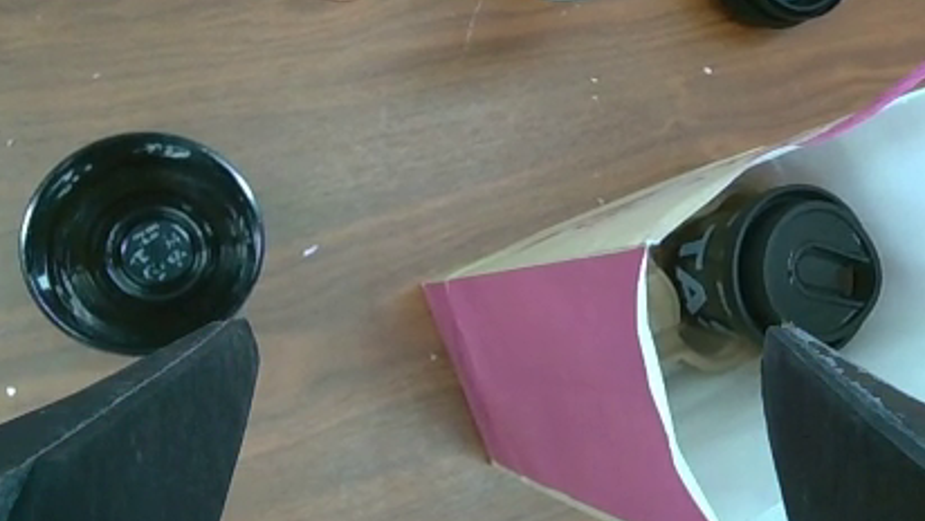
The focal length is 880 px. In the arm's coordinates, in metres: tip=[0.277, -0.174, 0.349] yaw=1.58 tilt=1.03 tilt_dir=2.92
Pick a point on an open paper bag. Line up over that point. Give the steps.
Open paper bag: pixel (562, 355)
Going straight down, the gripper lands at: (298, 326)
Gap right in the image ≈ 0.075 m
Gap up in the image ≈ -0.009 m
Image right, in the arm's axes = (cos(yaw), sin(yaw)) = (cos(1.58), sin(1.58)) = (-0.009, 1.000)
Image up, in the arm's axes = (-sin(yaw), cos(yaw)) = (-1.000, -0.009)
Move = gap right × image right + gap up × image up = 0.075 × (-0.009, 1.000) + (-0.009) × (-1.000, -0.009) = (0.008, 0.075) m
Target = tip + move = (0.277, -0.174) + (0.008, 0.075) = (0.285, -0.099) m
Distance to move = √(0.008² + 0.075²) = 0.075 m
Lined up already (within 0.02 m)? 0.075 ≥ 0.02, so no
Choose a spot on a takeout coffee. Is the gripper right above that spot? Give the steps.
Takeout coffee: pixel (775, 277)
Going straight down, the gripper lands at: (298, 326)
Gap right in the image ≈ 0.210 m
Gap up in the image ≈ 0.025 m
Image right, in the arm's axes = (cos(yaw), sin(yaw)) = (cos(1.58), sin(1.58)) = (-0.009, 1.000)
Image up, in the arm's axes = (-sin(yaw), cos(yaw)) = (-1.000, -0.009)
Move = gap right × image right + gap up × image up = 0.210 × (-0.009, 1.000) + 0.025 × (-1.000, -0.009) = (-0.027, 0.210) m
Target = tip + move = (0.277, -0.174) + (-0.027, 0.210) = (0.250, 0.036) m
Distance to move = √((-0.027)² + 0.210²) = 0.212 m
Lined up (within 0.02 m)? 0.212 ≥ 0.02, so no
